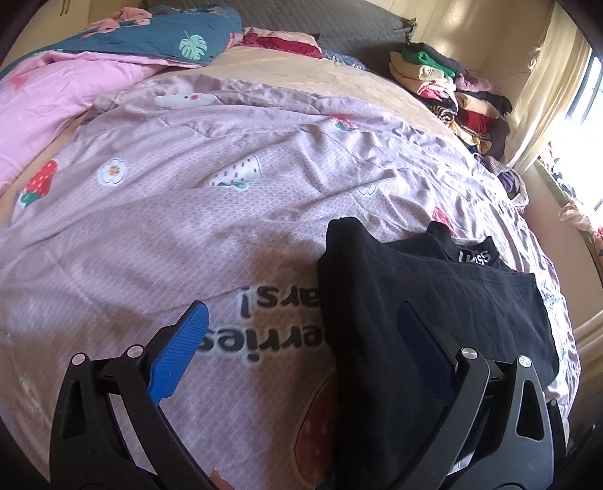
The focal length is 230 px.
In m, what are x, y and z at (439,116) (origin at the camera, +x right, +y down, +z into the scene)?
(0.891, -0.796, 1.146)

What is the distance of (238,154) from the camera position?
248mm

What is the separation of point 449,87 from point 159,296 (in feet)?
5.835

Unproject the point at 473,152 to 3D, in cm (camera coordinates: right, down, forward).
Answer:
(129.6, -65.8, 129.1)

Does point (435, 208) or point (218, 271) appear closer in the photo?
point (218, 271)

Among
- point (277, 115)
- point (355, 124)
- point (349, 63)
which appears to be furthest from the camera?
point (349, 63)

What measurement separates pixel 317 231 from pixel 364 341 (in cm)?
11.5

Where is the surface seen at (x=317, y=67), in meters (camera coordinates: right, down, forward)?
(0.075, -0.792, 0.848)

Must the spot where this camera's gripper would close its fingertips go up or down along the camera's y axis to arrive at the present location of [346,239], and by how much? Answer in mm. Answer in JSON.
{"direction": "up", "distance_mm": 35}

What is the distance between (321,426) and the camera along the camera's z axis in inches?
4.60

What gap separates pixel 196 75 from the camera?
349 millimetres

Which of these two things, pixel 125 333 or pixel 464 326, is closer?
pixel 125 333

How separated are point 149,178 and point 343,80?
897mm

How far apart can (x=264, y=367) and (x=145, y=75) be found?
2.373ft

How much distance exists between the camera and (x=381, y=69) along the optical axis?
4.506 feet

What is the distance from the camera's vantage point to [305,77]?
659mm

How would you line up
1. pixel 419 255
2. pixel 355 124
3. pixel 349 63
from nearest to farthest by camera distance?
pixel 419 255 → pixel 355 124 → pixel 349 63

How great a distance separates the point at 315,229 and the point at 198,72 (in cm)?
65.1

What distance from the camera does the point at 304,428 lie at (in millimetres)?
114

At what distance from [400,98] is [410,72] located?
1.871 ft

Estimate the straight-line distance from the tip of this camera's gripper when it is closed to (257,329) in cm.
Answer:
4.2

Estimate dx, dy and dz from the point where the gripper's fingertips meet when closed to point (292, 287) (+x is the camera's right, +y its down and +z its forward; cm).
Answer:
(-0.6, 0.0, 4.1)

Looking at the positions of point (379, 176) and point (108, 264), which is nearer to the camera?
point (108, 264)

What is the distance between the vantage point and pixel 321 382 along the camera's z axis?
13.6 cm

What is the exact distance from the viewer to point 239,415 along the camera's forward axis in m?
0.109

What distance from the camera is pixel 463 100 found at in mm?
1089

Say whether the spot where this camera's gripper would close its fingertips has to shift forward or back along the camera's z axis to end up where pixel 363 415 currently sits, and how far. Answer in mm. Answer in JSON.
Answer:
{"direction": "back", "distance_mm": 33}
